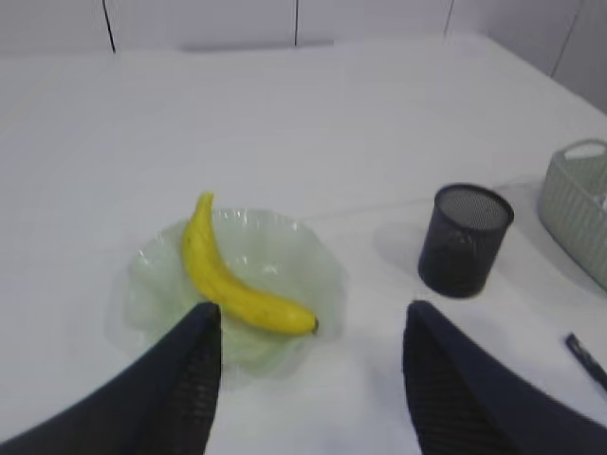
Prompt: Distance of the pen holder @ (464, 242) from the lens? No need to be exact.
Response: 0.49 metres

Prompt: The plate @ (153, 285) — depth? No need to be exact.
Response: 0.48 metres

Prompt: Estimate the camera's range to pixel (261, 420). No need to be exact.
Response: 0.42 metres

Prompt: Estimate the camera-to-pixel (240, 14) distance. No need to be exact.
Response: 1.03 metres

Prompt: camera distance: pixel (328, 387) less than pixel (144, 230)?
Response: Yes

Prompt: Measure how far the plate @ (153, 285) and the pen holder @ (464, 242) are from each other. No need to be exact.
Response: 0.33 metres

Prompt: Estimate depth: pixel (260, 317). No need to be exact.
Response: 0.46 metres

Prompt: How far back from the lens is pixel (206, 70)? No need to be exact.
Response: 0.99 metres

